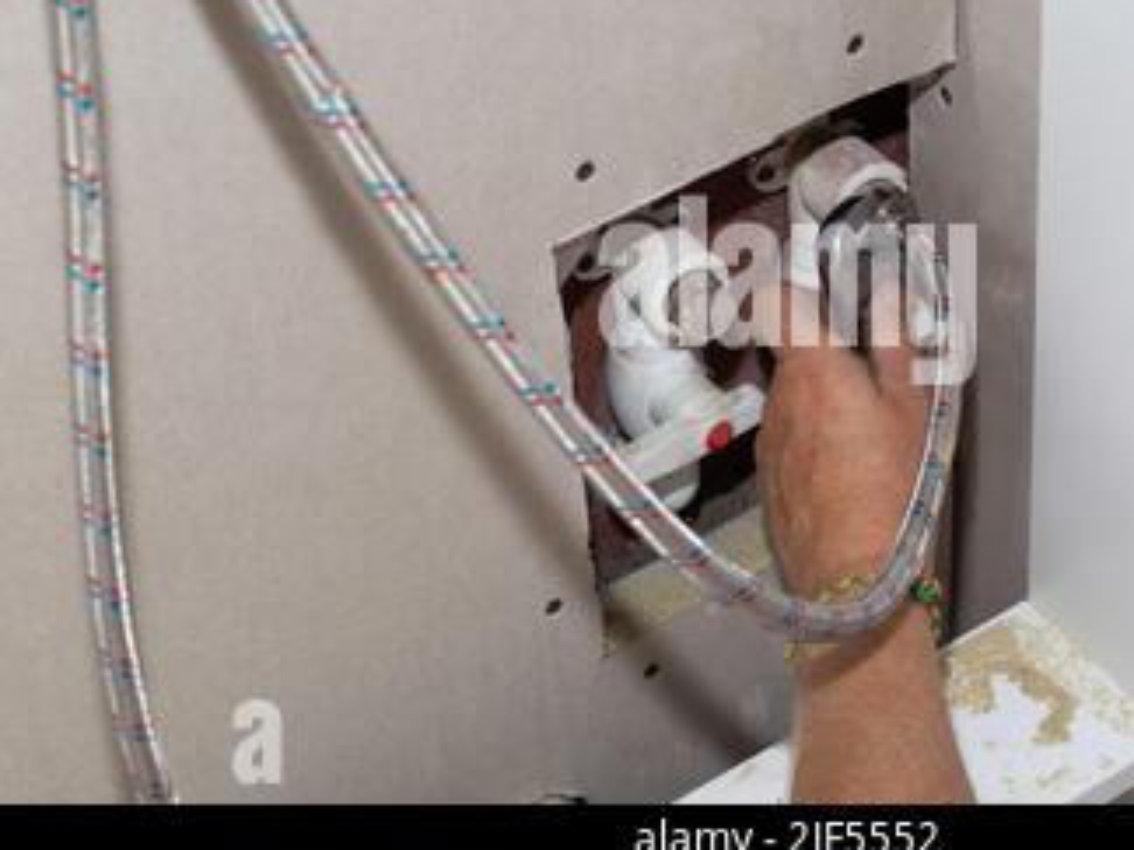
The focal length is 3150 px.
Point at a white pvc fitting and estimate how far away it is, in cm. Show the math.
Position in the image: (670, 362)
Edge pixels: (659, 232), (684, 505)
Apparent span = √((684 - 659)² + (505 - 232)²) = 274 px
Real span ≈ 11.5 cm
Depth = focal length · real span / apparent span = 3150 · 11.5 / 274 = 132.2 cm
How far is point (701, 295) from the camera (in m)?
1.32
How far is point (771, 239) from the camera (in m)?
1.37
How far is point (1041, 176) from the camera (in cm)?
128.8
